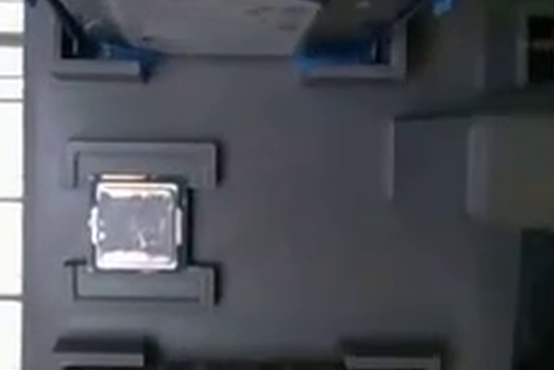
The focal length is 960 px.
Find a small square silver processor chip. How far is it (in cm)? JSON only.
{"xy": [139, 216], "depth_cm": 35.9}
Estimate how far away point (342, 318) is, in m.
0.372
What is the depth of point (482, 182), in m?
0.236
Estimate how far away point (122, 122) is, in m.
0.367
